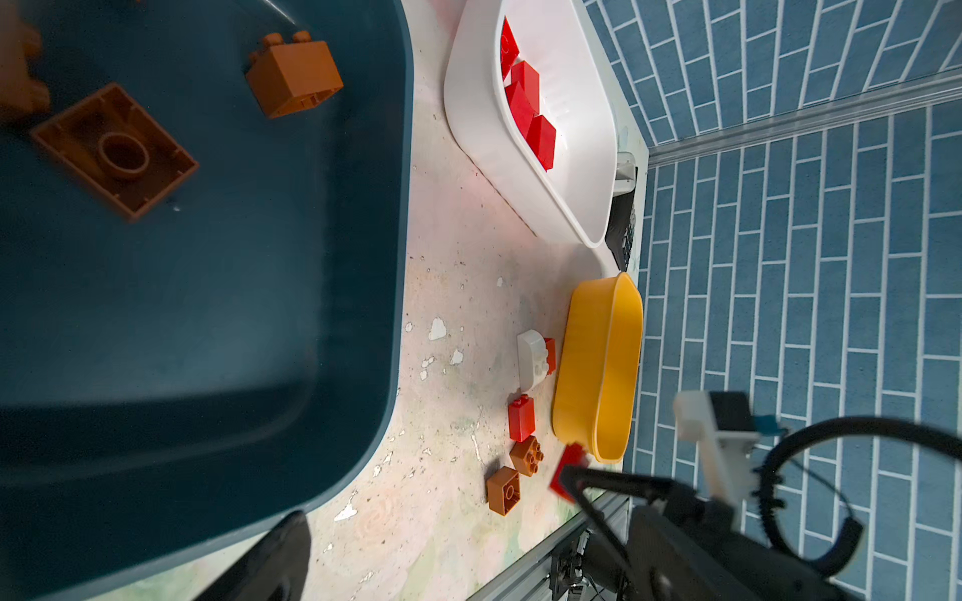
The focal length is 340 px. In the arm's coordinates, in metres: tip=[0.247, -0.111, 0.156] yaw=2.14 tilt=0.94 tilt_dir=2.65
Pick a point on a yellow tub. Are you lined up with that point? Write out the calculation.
Yellow tub: at (603, 332)
Spot straight below the gripper: (262, 417)
Error right in the picture ≈ 0.374 m
Error up in the picture ≈ 0.026 m
Picture right, in the arm's axes = (cos(yaw), sin(yaw)) = (cos(2.14), sin(2.14)) = (-0.539, 0.842)
Picture up, in the arm's axes = (-sin(yaw), cos(yaw)) = (-0.842, -0.539)
Move = error right × picture right + error up × picture up = 0.374 × (-0.539, 0.842) + 0.026 × (-0.842, -0.539) = (-0.223, 0.301) m
New position = tip + move = (0.247, -0.111) + (-0.223, 0.301) = (0.024, 0.190) m
Distance to move = √((-0.223)² + 0.301²) = 0.375 m
Lined up (within 0.02 m)? 0.375 ≥ 0.02, so no
